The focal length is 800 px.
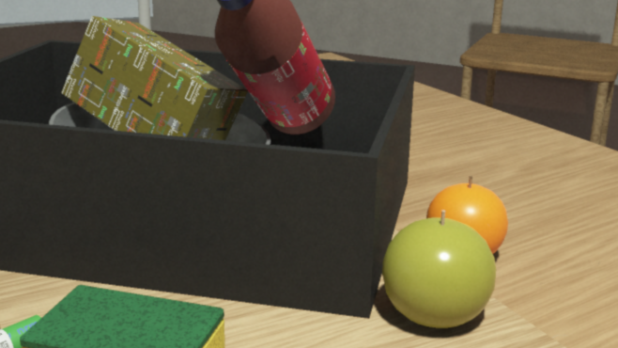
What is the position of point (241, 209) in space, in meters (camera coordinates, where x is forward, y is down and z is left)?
(0.555, 0.024, 0.046)

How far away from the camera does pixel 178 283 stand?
0.59m

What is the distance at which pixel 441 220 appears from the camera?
539mm

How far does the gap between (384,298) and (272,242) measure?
9.7 centimetres

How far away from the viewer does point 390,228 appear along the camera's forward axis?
65.7 centimetres

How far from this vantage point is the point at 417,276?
1.709ft

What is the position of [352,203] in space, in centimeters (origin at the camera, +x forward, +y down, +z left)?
(53.5, 2.0, -2.9)

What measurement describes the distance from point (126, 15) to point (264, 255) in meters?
1.44

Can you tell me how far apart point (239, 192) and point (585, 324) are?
0.26m

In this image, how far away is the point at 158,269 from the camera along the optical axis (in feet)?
1.93

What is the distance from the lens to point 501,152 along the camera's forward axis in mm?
894

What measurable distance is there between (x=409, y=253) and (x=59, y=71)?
473 mm

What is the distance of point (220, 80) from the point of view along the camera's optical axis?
0.67m

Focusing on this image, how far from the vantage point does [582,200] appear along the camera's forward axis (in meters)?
0.77

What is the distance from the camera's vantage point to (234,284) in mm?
578

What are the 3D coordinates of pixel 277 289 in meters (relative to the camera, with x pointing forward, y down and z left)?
(0.571, 0.082, 0.022)

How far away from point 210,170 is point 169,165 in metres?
0.03

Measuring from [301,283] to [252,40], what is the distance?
18.4 centimetres
